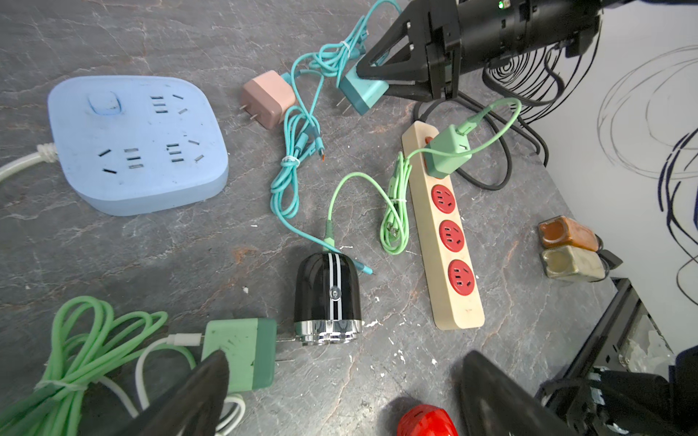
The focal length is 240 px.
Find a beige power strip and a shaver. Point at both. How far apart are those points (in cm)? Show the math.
Beige power strip: at (456, 306), depth ≈ 25.2 cm
Shaver: at (328, 321), depth ≈ 18.5 cm
Gap across the image ≈ 12.8 cm
Depth gap = 25.2 - 18.5 = 6.7 cm
Straight-line distance = √(gap across the image² + depth gap²) = √(12.8² + 6.7²) = 14.4 cm
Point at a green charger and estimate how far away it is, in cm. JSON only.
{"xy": [245, 338], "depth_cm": 16.5}
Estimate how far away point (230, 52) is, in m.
0.276
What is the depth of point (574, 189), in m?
0.540
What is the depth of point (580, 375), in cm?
33.4
